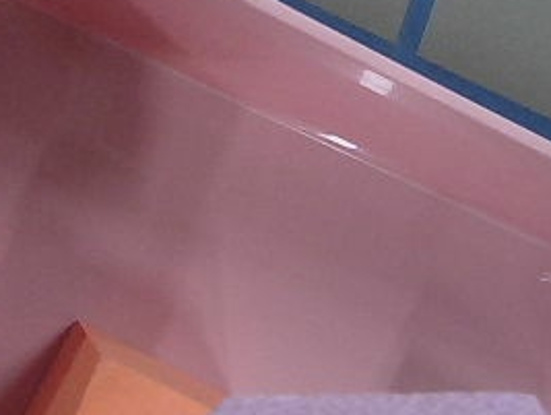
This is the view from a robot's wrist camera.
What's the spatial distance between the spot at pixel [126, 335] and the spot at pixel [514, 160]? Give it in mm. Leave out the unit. 143
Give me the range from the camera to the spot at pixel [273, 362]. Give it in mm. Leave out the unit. 352
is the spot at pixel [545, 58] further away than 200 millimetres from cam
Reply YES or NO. YES.
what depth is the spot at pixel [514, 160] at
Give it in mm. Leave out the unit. 287
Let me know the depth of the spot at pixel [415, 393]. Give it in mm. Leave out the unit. 371
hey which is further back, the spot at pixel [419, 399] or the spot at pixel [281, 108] spot at pixel [281, 108]
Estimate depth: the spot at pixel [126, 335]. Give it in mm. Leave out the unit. 334
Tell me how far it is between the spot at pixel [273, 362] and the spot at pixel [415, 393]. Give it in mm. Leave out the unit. 59
